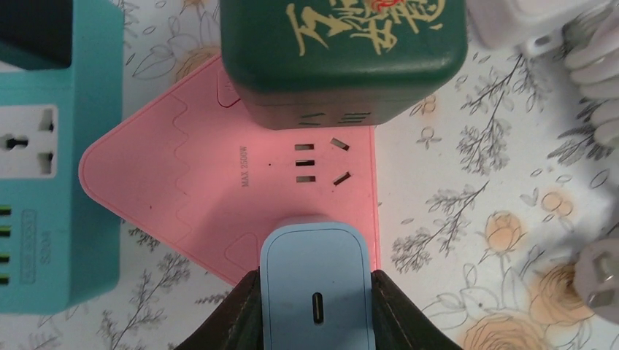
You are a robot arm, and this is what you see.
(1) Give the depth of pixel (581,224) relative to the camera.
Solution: It's 14.4 cm away.
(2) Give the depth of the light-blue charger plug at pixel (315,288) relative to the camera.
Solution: It's 7.9 cm away.
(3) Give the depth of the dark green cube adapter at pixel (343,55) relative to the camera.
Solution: It's 6.7 cm away.
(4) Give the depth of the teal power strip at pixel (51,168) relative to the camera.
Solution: It's 14.2 cm away.
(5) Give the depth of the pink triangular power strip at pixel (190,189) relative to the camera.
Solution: It's 12.0 cm away.
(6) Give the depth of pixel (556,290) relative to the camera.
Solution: It's 14.4 cm away.
